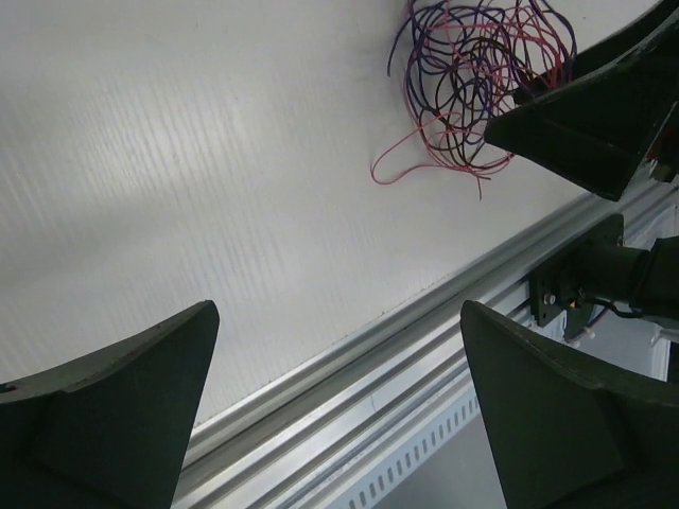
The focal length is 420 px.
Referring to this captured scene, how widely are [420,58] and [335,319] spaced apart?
0.651ft

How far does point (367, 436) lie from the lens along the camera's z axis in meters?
0.342

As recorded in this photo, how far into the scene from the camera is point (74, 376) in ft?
0.269

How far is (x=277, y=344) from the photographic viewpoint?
278 mm

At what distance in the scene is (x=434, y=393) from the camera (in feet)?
1.250

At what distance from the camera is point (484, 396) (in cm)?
12.4

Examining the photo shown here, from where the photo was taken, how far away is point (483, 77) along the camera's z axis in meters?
0.327

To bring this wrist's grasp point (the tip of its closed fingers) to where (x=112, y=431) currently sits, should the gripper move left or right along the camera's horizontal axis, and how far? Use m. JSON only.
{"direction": "left", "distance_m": 0.042}

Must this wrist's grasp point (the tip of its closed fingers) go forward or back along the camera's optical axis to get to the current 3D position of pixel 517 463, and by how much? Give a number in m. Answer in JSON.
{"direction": "back", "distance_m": 0.049}

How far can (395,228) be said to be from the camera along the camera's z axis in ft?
1.030

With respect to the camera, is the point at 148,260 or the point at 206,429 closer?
the point at 148,260

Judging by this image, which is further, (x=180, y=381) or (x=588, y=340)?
(x=588, y=340)

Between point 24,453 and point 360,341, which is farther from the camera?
point 360,341

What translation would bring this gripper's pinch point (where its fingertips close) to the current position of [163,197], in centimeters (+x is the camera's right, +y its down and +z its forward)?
(-8.6, -5.3, 7.1)

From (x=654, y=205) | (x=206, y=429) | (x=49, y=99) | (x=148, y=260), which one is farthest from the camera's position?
(x=654, y=205)

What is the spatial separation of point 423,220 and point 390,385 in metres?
0.140

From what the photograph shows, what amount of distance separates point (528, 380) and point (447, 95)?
0.900 feet

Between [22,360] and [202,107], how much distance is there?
0.154 metres

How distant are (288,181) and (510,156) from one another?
223 millimetres

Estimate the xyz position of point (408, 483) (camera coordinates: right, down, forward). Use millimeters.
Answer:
(77, 207, 390)

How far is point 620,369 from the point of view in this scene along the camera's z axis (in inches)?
3.29

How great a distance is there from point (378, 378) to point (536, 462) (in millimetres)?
251

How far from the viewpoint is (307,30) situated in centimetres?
24.5

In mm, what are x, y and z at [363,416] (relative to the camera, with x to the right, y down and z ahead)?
(28, 123, 336)

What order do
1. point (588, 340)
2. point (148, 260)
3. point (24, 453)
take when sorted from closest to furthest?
point (24, 453) < point (148, 260) < point (588, 340)

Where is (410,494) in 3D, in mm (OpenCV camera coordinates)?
(79, 222, 397)

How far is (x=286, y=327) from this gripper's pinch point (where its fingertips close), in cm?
13.4
